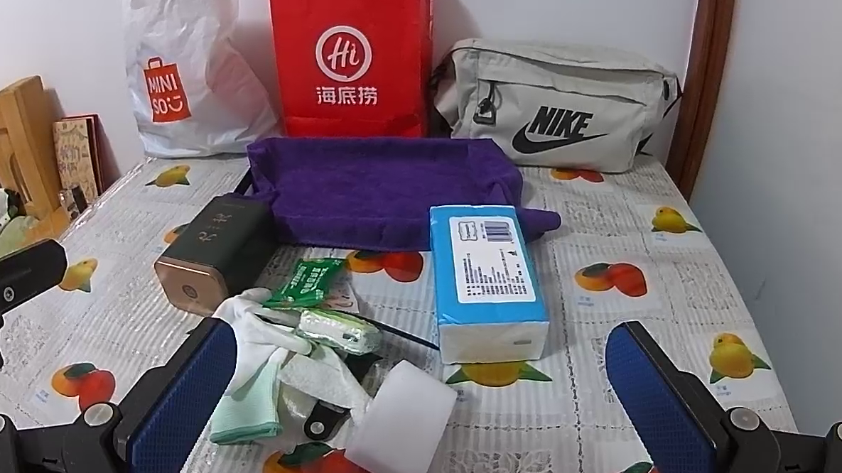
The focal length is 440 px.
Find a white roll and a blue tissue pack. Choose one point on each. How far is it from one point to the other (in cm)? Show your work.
White roll: at (395, 442), depth ≈ 26.6 cm
Blue tissue pack: at (489, 302), depth ≈ 34.1 cm
Gap in the image plane ≈ 11.1 cm
Depth gap = 34.1 - 26.6 = 7.5 cm
Distance = √(gap in the image plane² + depth gap²) = √(11.1² + 7.5²) = 13.4 cm
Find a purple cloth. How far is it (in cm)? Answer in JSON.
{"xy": [343, 192], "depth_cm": 57.6}
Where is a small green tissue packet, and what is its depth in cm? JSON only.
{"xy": [312, 279], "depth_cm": 40.8}
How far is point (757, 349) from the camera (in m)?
0.34
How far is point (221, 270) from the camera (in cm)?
36.5
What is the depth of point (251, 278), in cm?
42.6
